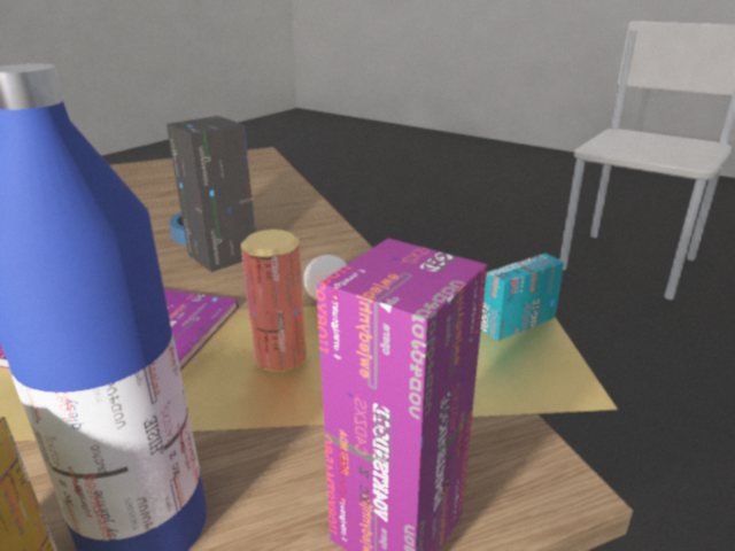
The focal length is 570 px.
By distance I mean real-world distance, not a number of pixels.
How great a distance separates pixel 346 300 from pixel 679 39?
2.216 meters

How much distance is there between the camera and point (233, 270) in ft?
2.509

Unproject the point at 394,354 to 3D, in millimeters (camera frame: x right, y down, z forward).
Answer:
(14, 40, 291)

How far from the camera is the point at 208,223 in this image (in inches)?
28.74

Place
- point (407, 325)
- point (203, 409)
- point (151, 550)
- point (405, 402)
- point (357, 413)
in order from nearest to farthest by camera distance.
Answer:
point (407, 325) → point (405, 402) → point (357, 413) → point (151, 550) → point (203, 409)

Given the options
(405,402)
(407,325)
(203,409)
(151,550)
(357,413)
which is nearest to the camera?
(407,325)

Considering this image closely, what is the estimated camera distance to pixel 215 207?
2.389 feet

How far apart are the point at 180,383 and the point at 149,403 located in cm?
3.4

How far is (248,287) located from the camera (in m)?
0.529

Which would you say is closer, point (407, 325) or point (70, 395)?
point (407, 325)

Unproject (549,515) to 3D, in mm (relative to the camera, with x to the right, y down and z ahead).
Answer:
(132, 175, 415)

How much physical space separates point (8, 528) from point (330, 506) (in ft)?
0.602

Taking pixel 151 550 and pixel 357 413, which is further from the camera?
pixel 151 550

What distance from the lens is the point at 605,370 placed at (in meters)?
1.636

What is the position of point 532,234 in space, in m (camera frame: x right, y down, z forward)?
(0.717, -0.177, 2.489)

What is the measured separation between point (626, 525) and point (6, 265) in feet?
1.443

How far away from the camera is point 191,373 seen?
56.6cm

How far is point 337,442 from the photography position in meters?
0.348

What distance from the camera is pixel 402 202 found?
285.0cm

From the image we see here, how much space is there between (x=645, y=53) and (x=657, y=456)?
148.7 centimetres

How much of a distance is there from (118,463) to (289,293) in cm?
23.0

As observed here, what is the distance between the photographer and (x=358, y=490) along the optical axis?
1.165ft
